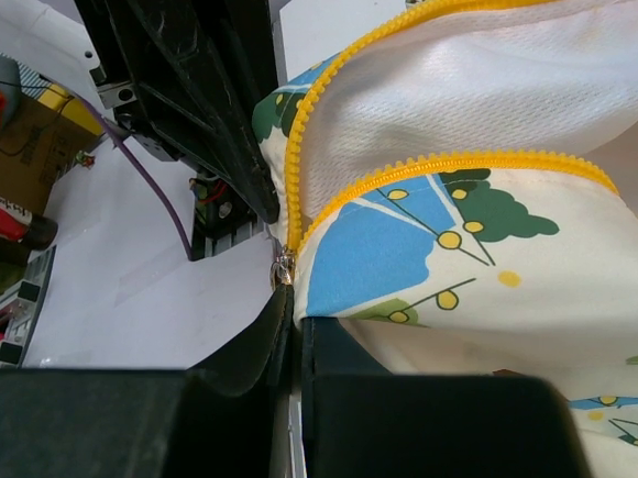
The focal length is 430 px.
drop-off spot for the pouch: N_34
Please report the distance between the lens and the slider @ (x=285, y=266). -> Approximately 15.0cm.
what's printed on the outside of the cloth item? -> blue and green shapes with yellow dots and thin lines
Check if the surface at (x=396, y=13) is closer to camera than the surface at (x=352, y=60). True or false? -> false
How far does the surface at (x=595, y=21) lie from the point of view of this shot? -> Maybe 13.5cm.
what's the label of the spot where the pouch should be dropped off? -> the pouch should be dropped off at N_34.
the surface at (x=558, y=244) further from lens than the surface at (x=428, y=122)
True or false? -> false
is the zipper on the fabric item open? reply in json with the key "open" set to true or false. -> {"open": true}
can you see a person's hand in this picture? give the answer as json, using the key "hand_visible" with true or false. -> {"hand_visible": false}
